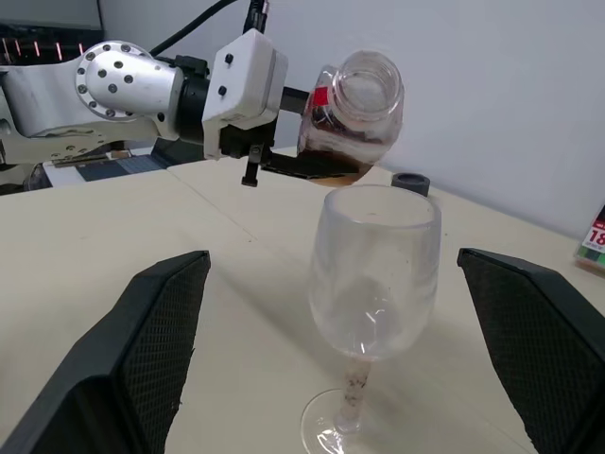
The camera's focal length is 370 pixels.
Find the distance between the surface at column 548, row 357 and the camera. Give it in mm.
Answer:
68
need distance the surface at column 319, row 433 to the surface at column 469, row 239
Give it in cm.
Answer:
36.8
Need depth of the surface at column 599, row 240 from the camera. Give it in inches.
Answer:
17.3
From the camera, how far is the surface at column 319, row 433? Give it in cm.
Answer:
25.2
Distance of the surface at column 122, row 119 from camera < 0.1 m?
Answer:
No
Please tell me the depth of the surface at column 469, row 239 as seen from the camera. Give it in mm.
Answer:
514
